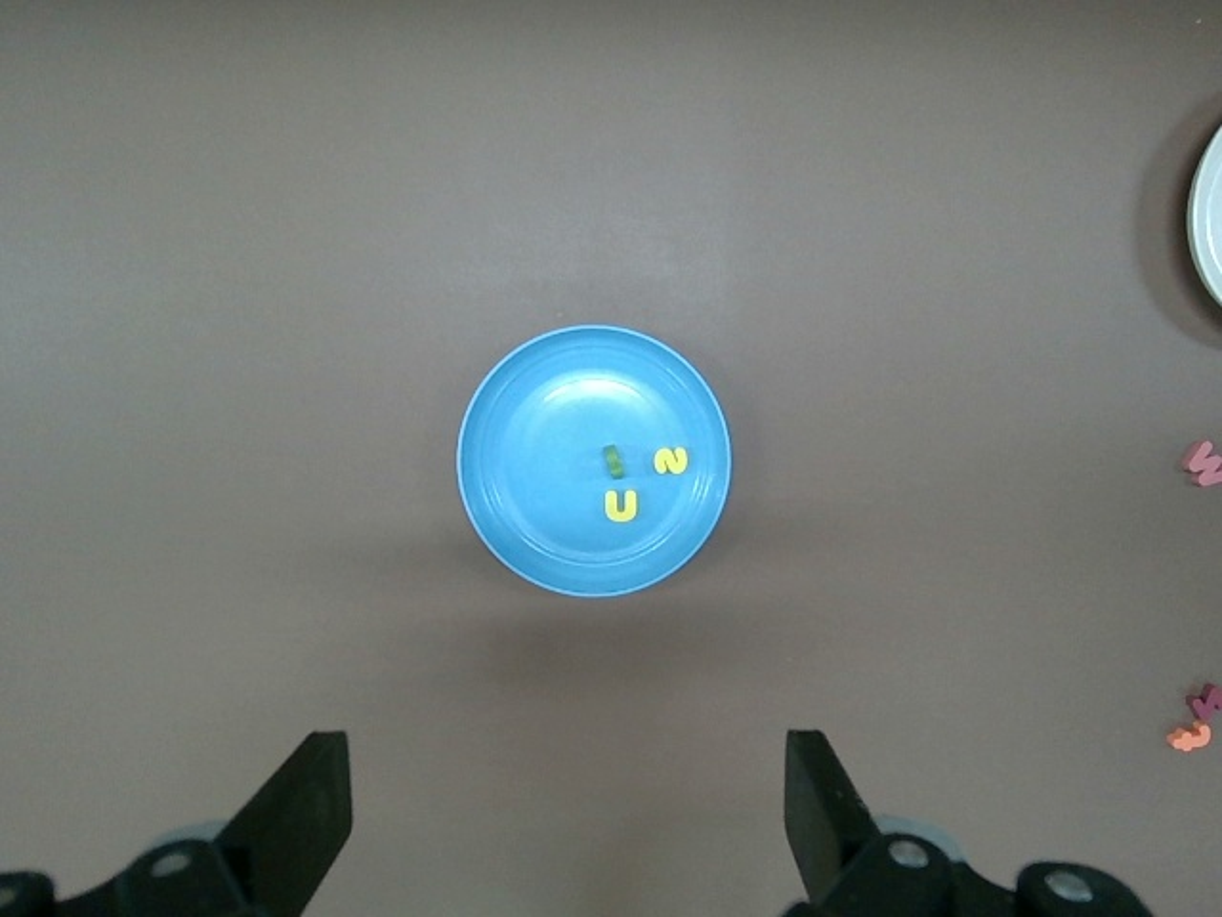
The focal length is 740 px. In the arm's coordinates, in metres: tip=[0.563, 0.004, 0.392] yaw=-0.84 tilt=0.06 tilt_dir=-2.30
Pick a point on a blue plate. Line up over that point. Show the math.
Blue plate: at (596, 438)
Going straight down, the gripper lands at: (600, 475)
Error right in the picture: about -0.002 m
Error up in the picture: about 0.027 m
Picture right, in the arm's axes = (cos(yaw), sin(yaw)) = (cos(-0.84), sin(-0.84)) = (0.667, -0.745)
Picture up, in the arm's axes = (-sin(yaw), cos(yaw)) = (0.745, 0.667)
Move = error right * picture right + error up * picture up = -0.002 * (0.667, -0.745) + 0.027 * (0.745, 0.667) = (0.019, 0.019) m
Goal = tip + move = (0.563, 0.004) + (0.019, 0.019) = (0.582, 0.023) m
Length of the move = sqrt(0.019^2 + 0.019^2) = 0.027 m
Already lined up (within 0.02 m)? 0.027 >= 0.02, so no
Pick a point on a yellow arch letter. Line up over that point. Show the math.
Yellow arch letter: at (617, 514)
Going straight down, the gripper lands at: (600, 475)
Error right in the picture: about 0.013 m
Error up in the picture: about -0.029 m
Picture right, in the arm's axes = (cos(yaw), sin(yaw)) = (cos(-0.84), sin(-0.84)) = (0.667, -0.745)
Picture up, in the arm's axes = (-sin(yaw), cos(yaw)) = (0.745, 0.667)
Move = error right * picture right + error up * picture up = 0.013 * (0.667, -0.745) + (-0.029) * (0.745, 0.667) = (-0.013, -0.029) m
Goal = tip + move = (0.563, 0.004) + (-0.013, -0.029) = (0.550, -0.025) m
Length of the move = sqrt((-0.013)^2 + (-0.029)^2) = 0.032 m
Already lined up (within 0.02 m)? 0.032 >= 0.02, so no
